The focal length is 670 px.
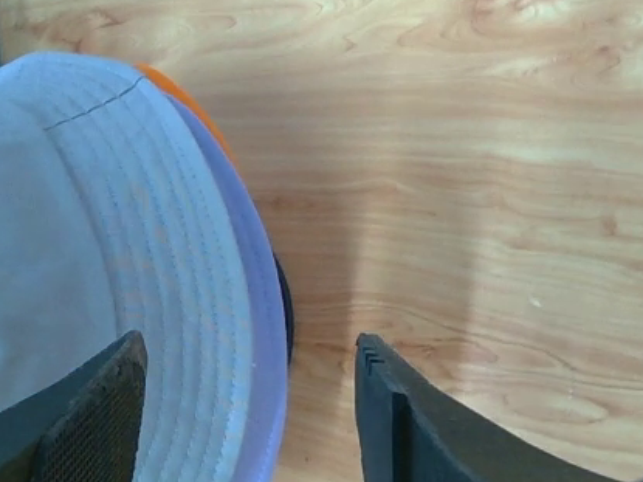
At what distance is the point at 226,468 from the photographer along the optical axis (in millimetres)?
240

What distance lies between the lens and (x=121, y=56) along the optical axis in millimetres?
469

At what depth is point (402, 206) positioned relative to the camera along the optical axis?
350mm

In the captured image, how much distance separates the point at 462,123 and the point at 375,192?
0.185 ft

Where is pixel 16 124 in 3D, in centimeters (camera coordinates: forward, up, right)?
(23.4, 4.2, -11.0)

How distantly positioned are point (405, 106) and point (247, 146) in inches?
4.03

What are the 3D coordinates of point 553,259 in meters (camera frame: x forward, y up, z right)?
(0.310, -0.009, 0.105)

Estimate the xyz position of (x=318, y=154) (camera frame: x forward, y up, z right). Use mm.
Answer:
(379, 49, -2)

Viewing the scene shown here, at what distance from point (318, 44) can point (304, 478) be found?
24.4 cm

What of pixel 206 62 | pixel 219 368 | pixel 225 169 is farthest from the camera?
pixel 206 62

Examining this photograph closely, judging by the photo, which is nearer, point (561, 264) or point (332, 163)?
point (561, 264)

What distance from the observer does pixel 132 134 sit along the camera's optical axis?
24.9cm

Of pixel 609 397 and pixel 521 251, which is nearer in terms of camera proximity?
pixel 609 397

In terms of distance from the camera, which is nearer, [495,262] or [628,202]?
[628,202]

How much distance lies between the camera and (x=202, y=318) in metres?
0.239

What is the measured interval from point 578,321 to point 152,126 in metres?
0.201

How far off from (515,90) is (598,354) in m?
0.129

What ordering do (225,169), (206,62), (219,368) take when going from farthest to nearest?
(206,62) > (225,169) > (219,368)

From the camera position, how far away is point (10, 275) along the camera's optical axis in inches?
7.79

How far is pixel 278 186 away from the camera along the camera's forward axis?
39.0cm

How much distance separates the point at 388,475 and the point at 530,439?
22.8cm

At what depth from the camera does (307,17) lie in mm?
394

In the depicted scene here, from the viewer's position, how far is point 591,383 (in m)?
0.296
